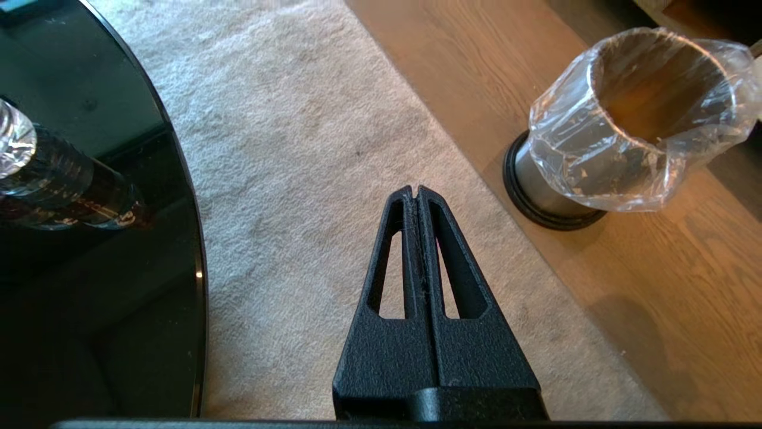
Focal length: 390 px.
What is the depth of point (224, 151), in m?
0.80
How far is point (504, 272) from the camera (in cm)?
75.0
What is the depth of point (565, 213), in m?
0.75
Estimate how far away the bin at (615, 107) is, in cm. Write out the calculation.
True size ≈ 22.1 cm
Endpoints: (575, 59), (679, 183)
Apparent size = √((679 − 575)² + (183 − 59)²) = 162 px
Distance from the camera = focal length × true size ÷ apparent size = 390 × 22.1 ÷ 162 = 53.2 cm
